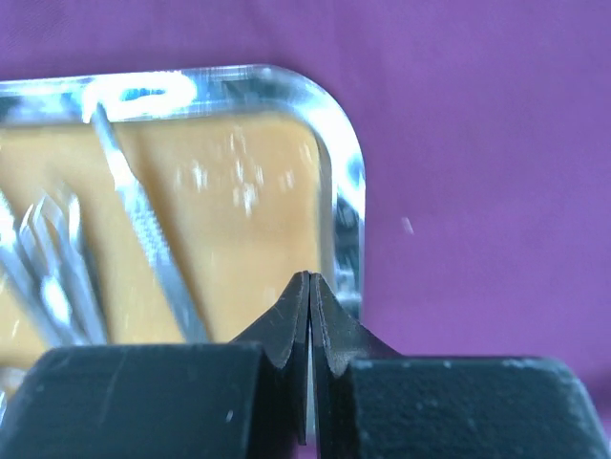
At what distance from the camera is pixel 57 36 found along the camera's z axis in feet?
0.419

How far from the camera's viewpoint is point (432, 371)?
0.107ft

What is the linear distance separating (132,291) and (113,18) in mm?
114

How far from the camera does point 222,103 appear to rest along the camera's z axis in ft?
0.440

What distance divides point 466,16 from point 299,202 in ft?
0.302

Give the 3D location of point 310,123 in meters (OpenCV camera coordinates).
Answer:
(-0.001, -0.041, 0.138)

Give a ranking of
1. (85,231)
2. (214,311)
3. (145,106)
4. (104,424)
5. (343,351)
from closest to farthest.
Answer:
(104,424)
(343,351)
(145,106)
(85,231)
(214,311)

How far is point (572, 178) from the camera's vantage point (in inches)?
6.47

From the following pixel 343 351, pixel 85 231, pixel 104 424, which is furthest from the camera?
pixel 85 231

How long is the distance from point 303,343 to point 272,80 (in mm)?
94

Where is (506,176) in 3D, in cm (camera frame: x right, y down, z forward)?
(8.4, -2.6, 16.2)

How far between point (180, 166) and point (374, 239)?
9.0 cm

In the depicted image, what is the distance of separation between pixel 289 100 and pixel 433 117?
2.28 inches

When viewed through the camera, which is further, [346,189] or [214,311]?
[214,311]

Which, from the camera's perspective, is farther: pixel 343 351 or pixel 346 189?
pixel 346 189

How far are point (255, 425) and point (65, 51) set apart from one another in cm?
14.8

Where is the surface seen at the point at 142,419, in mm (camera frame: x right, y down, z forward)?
(-14, 15, 30)

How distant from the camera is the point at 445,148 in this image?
0.508 feet

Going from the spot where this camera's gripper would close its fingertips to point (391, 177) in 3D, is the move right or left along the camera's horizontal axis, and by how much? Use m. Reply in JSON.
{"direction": "right", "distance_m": 0.035}

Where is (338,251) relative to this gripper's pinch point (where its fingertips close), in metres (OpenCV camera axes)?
(0.012, -0.011, 0.016)

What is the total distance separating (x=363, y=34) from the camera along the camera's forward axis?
0.435 ft

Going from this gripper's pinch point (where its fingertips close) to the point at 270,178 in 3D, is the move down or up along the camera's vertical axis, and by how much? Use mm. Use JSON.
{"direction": "up", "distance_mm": 41}

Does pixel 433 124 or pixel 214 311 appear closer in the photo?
pixel 433 124

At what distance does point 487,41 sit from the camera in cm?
13.6

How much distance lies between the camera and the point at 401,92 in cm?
14.3

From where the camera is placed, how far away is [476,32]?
134mm

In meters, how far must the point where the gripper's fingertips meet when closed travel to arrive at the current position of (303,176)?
0.043
